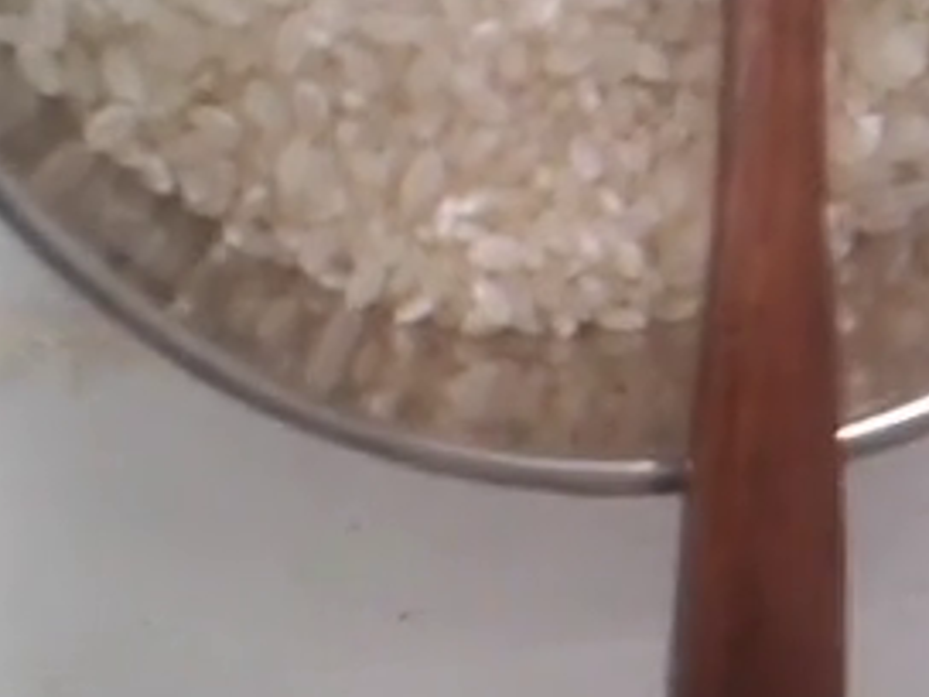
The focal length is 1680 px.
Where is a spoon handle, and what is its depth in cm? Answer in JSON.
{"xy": [759, 497], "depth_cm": 13.9}
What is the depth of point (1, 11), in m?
0.141
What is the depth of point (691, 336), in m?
0.154
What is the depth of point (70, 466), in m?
0.210
